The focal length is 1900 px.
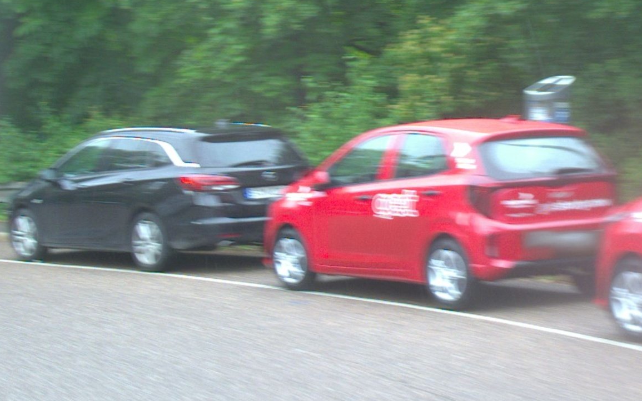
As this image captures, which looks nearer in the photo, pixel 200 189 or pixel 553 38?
pixel 200 189

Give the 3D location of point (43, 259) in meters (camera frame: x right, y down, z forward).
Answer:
(-3.13, 0.65, 21.66)

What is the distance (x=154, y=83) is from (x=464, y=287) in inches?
711

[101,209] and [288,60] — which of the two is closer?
[101,209]

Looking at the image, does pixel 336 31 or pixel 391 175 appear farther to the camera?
pixel 336 31

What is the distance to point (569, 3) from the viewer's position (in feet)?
66.0

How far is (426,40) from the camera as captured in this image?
23748 millimetres

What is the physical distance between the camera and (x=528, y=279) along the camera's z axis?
14.7 meters

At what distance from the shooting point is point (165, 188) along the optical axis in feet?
63.6

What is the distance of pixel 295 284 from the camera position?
1735 cm

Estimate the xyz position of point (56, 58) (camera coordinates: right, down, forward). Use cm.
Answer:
(-471, -253, 3415)

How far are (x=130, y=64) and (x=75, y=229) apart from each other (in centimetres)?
1171

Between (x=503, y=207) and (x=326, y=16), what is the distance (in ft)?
35.7

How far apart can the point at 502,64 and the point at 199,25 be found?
8886mm

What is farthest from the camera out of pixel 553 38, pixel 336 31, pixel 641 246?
pixel 336 31

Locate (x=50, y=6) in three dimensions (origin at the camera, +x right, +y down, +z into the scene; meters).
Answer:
(-4.59, -3.27, 32.45)

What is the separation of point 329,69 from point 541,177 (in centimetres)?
1077

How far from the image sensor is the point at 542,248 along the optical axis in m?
14.7

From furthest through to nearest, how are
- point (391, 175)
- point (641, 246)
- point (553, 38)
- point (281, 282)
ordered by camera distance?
point (553, 38), point (281, 282), point (391, 175), point (641, 246)

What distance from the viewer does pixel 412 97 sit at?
25.1 meters

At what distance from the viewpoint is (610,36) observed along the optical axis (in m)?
21.3

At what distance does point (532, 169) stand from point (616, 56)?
6555 mm

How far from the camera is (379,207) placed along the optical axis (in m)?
15.9
